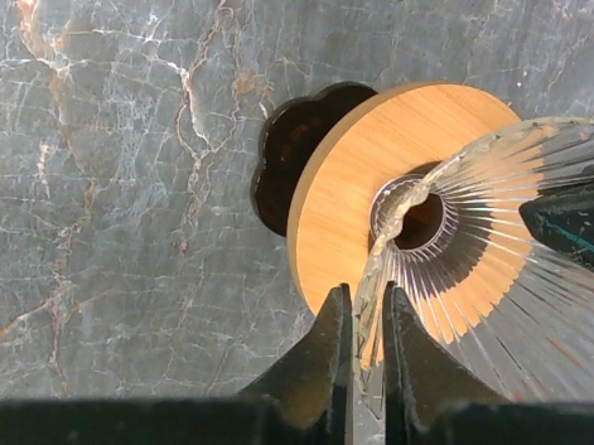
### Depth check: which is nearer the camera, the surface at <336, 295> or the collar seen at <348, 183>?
The surface at <336, 295>.

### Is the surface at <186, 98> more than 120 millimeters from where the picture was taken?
Yep.

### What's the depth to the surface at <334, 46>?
Approx. 280 millimeters.

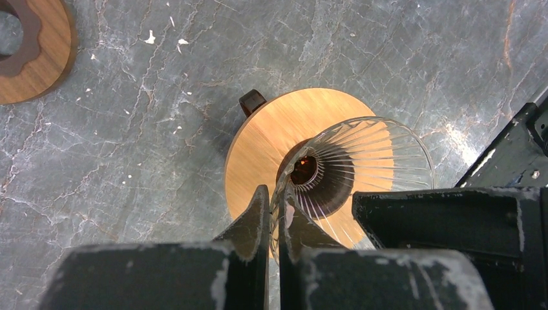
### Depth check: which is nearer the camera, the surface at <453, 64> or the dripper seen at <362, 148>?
The dripper seen at <362, 148>.

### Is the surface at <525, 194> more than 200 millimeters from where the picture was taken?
Nope.

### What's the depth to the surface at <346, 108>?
Approx. 182 millimeters.

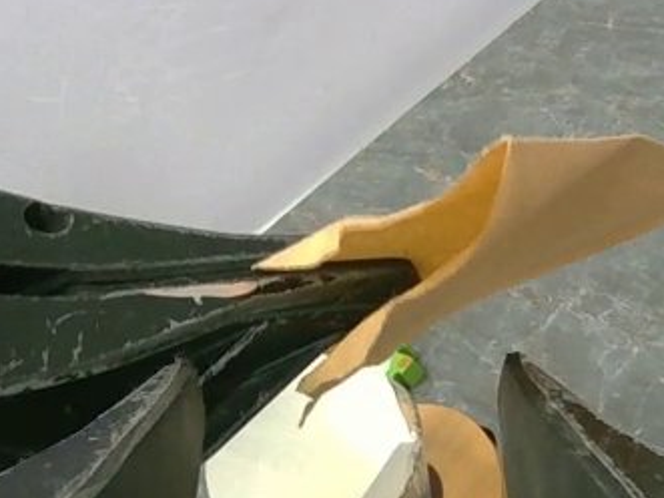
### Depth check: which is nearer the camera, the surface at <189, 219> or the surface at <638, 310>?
The surface at <638, 310>.

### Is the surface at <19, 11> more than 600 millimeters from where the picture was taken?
Yep.

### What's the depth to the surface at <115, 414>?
Approx. 116 millimeters.

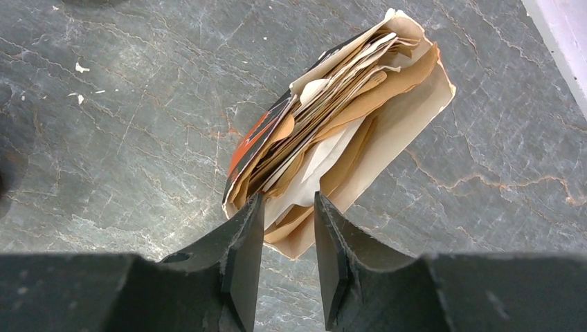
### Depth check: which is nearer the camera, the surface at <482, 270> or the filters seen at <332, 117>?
The surface at <482, 270>.

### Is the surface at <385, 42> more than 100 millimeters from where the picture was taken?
Yep.

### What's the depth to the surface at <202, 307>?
Approx. 54 millimeters.

